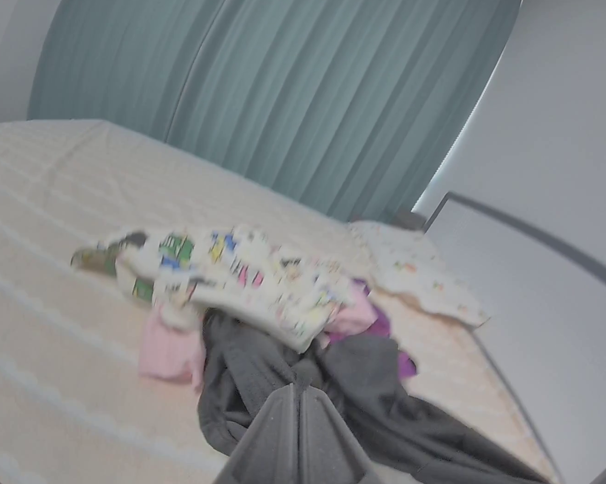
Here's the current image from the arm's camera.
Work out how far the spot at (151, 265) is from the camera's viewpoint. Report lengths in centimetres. 23.9 cm
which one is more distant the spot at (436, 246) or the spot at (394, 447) the spot at (436, 246)
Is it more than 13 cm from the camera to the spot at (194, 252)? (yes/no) yes
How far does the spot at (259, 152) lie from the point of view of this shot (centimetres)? 146.8 cm
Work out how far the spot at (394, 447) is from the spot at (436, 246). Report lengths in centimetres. 110.3 cm
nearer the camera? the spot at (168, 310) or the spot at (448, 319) the spot at (168, 310)
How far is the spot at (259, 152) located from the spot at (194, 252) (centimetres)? 132.4 cm
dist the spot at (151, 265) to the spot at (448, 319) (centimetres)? 86.3 cm
